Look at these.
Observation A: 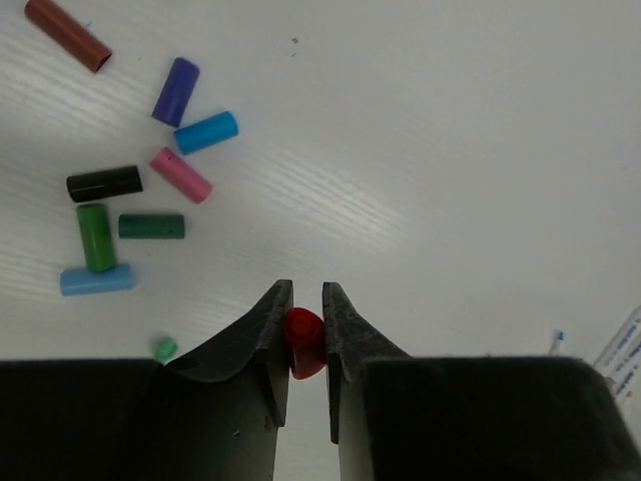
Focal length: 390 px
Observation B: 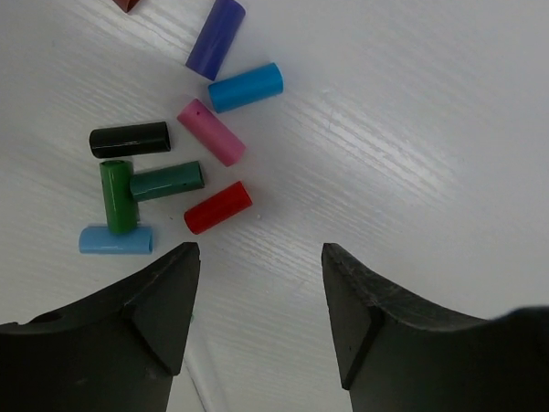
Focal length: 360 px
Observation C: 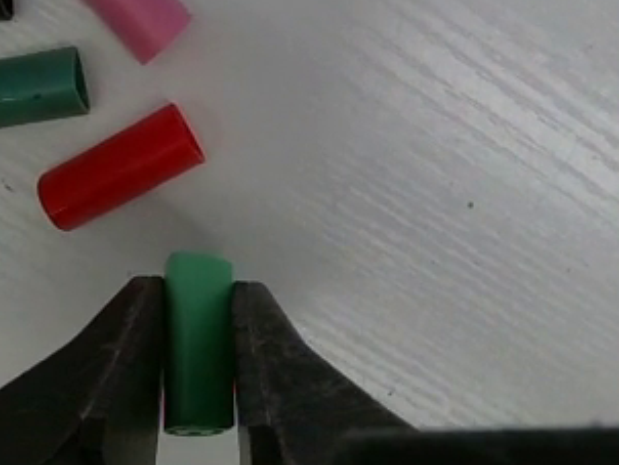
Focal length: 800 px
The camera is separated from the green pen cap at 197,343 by 13 centimetres.
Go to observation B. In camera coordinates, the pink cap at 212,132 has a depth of 15 centimetres.
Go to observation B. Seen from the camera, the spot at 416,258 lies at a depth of 20 centimetres.
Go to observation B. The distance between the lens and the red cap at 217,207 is 16 centimetres.
